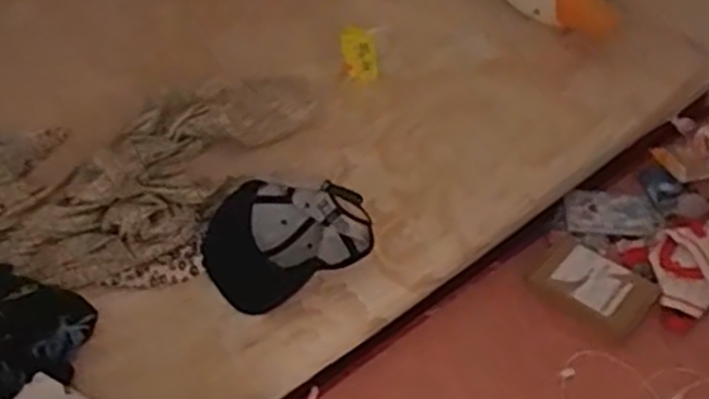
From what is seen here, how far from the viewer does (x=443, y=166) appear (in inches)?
56.47

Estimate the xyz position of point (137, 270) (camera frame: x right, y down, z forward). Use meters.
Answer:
(-0.339, 0.110, 1.253)

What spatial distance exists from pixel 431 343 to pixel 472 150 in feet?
1.292

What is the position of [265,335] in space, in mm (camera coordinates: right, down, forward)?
(-132, 201, 1187)

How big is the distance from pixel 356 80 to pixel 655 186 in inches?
23.83

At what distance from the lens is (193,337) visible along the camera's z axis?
1.202 metres

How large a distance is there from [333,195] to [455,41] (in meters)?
0.600

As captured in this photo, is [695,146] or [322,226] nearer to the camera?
[322,226]

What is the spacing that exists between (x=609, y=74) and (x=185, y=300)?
3.084 ft

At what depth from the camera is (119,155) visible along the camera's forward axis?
1.358 m

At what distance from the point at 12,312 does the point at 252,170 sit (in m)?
0.473

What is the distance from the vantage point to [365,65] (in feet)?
5.110

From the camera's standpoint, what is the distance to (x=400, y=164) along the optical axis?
1407 millimetres

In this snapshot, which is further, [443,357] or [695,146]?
[695,146]

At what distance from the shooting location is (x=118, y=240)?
4.140 ft

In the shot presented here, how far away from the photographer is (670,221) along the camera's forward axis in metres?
1.397

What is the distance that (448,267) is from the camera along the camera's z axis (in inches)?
50.11

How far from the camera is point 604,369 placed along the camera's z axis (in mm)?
1210

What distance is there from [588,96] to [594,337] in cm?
53.5

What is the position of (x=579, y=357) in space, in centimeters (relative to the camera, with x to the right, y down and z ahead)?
(34.6, 24.3, 122.2)
